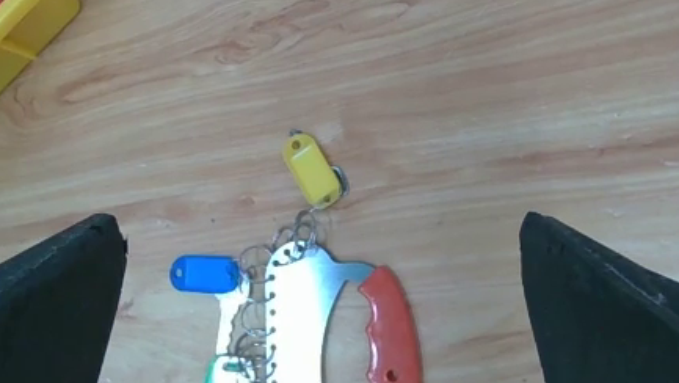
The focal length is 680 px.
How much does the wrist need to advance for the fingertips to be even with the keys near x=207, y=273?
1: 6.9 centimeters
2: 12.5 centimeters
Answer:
2
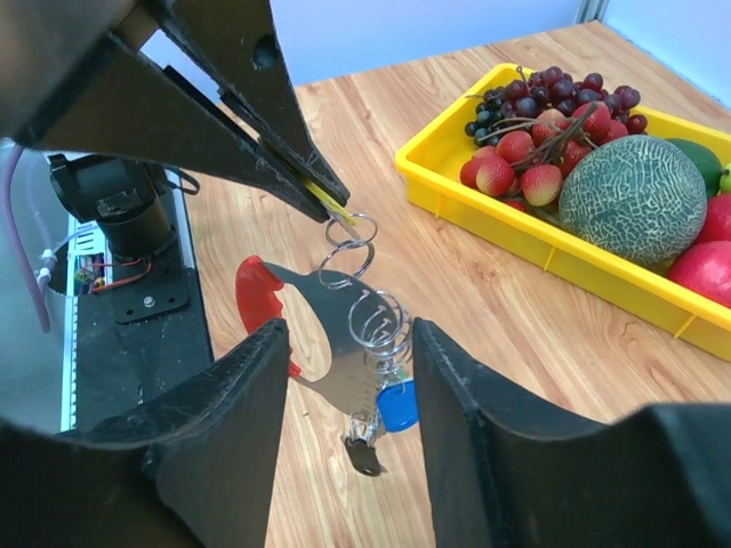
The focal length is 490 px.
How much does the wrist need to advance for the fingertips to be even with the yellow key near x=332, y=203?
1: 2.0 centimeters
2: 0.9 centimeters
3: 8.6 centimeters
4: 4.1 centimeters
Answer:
4
